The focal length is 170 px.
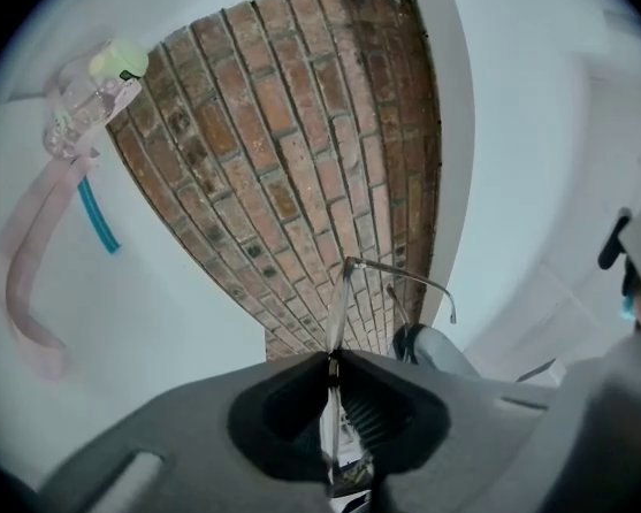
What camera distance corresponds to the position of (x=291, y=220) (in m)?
0.411

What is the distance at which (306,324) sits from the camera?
664 millimetres

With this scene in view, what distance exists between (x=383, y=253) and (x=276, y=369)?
1.804 ft

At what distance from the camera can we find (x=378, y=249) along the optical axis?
0.543m

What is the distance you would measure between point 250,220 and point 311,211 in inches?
5.61

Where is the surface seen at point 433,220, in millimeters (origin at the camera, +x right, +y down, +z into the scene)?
(394, -134, 537)

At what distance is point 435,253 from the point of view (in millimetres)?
575

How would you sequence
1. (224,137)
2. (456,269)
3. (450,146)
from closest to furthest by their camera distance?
(224,137) → (450,146) → (456,269)

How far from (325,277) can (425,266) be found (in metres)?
0.461

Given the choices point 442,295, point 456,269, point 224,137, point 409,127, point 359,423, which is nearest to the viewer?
point 359,423

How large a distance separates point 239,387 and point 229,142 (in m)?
0.387

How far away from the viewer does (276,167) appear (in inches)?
13.33

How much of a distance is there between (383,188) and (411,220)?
165 millimetres

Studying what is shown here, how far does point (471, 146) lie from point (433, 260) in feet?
1.494

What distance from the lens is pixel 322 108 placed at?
0.294 metres

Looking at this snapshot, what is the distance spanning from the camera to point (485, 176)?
0.287 meters

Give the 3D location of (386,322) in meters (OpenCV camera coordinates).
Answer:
(0.367, 0.372, 0.891)

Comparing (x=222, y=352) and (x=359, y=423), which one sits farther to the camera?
(x=222, y=352)

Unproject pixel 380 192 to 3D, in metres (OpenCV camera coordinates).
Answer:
(0.155, -0.171, 0.431)

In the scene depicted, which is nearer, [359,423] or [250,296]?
[359,423]

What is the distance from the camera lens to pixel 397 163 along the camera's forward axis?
394 millimetres

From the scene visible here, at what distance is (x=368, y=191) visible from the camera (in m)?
0.421
